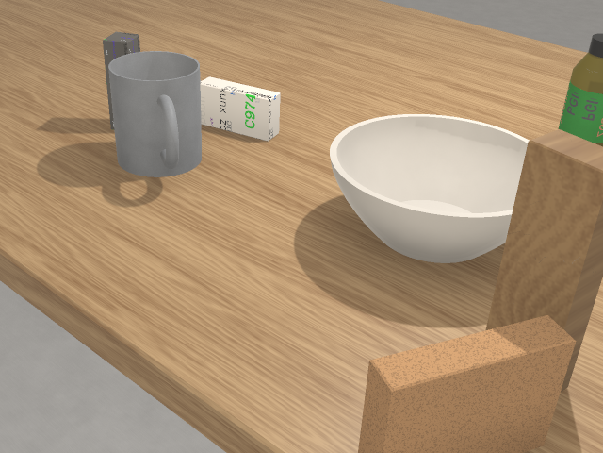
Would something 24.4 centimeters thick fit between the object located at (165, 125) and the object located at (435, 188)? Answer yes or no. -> no
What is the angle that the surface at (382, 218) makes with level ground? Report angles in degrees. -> ~64 deg
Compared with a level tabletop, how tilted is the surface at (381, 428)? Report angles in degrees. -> ~89 deg
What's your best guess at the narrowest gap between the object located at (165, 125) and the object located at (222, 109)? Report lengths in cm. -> ~4.2 centimeters
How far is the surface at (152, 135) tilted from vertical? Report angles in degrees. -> ~0 deg
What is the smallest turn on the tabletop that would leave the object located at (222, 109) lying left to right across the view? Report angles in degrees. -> ~26 deg
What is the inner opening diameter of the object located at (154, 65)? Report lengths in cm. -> ~6.8 centimeters
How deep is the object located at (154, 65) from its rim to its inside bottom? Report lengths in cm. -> ~7.8 centimeters
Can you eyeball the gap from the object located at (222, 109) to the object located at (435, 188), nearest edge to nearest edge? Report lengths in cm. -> ~11.3 centimeters
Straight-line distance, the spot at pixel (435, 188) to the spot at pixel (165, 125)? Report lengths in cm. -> ~21.2 centimeters
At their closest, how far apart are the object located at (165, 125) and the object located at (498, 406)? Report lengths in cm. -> ~28.2 centimeters
